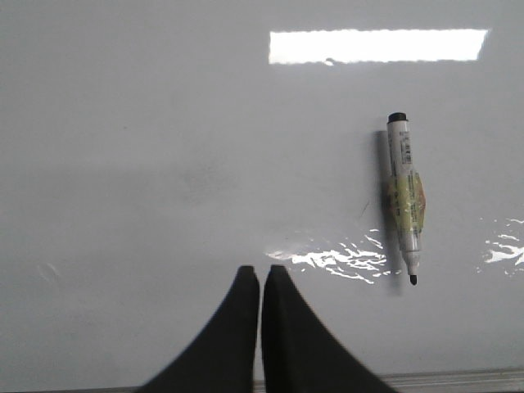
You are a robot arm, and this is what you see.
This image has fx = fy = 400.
**Question:** Please say if the marker is on the left or right of the tool.
[1] right
[2] left
**Answer:** [1]

**Question:** fingertips to the marker, forward component along the tool axis only?
[1] 0.084 m
[2] 0.178 m
**Answer:** [2]

